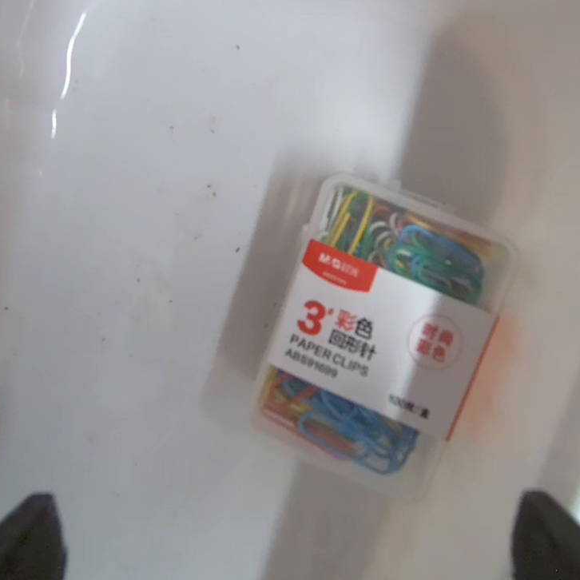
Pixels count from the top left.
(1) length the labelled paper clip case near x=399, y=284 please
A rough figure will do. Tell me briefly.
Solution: Best guess, 70 millimetres.
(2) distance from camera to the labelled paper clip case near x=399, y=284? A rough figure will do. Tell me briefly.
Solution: About 130 millimetres.
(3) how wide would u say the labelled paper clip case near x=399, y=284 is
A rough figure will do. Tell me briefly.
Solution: That'd be about 49 millimetres.
